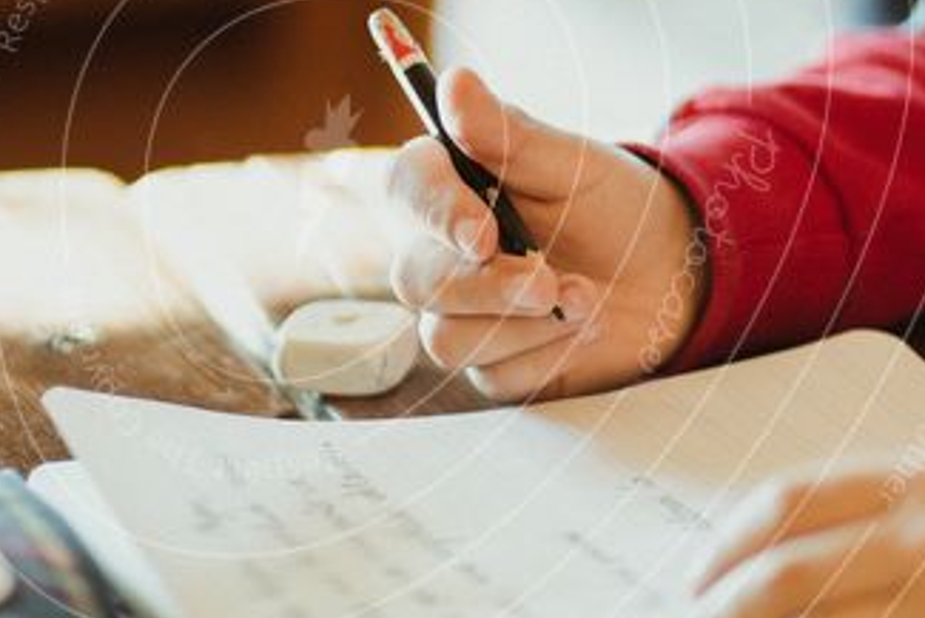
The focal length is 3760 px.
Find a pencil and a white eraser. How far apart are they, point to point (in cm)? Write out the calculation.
Pencil: pixel (431, 115), depth: about 98.9 cm
White eraser: pixel (345, 346), depth: about 96.6 cm
Difference in the image plane: about 6.4 cm
Depth difference = 98.9 - 96.6 = 2.3 cm
Total distance = sqrt(difference in the image plane^2 + depth difference^2) = sqrt(6.4^2 + 2.3^2) = 6.8 cm
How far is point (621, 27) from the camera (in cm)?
129.3
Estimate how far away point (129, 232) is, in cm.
106.6
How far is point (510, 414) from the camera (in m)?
0.93
